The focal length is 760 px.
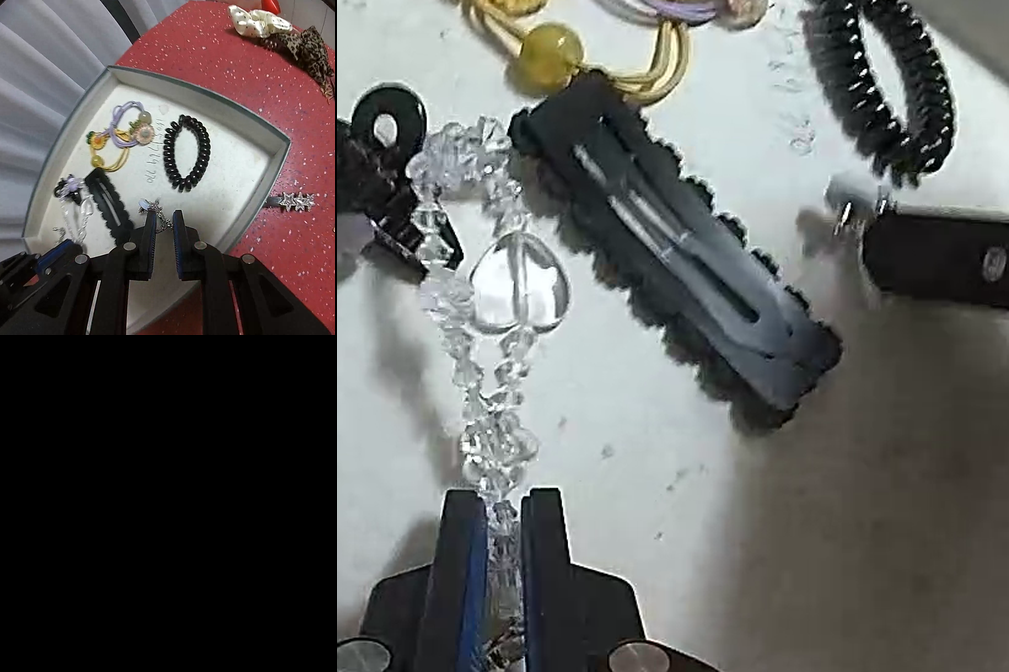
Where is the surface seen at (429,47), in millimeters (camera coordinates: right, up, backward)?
(-52, 65, -153)

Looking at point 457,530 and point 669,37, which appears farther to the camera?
point 669,37

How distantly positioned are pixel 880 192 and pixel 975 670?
115mm

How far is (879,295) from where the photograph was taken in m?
0.176

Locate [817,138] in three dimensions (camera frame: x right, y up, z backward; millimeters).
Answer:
(37, 48, -182)

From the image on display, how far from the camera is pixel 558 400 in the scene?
0.142m

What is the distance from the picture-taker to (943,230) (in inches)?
5.81

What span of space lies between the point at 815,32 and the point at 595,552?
0.476 feet

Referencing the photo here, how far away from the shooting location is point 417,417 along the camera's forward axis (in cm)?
13.2

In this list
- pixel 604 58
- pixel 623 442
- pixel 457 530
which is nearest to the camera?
pixel 457 530

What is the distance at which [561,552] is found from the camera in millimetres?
101

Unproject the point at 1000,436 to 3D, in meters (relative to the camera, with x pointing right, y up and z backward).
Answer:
(0.085, -0.025, -0.181)

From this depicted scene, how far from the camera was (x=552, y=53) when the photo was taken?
15.1 cm

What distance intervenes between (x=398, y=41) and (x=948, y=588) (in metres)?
0.177

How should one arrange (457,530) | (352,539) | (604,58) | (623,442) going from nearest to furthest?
(457,530), (352,539), (623,442), (604,58)

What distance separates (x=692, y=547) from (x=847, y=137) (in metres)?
0.108

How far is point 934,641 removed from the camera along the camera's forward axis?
160 mm

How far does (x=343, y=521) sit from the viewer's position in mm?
122

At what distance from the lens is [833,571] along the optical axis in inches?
6.06

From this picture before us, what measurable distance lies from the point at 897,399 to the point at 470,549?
10.9 cm

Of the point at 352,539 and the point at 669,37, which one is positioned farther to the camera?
the point at 669,37

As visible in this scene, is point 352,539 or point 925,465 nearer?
point 352,539

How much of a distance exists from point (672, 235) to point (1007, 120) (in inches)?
5.26
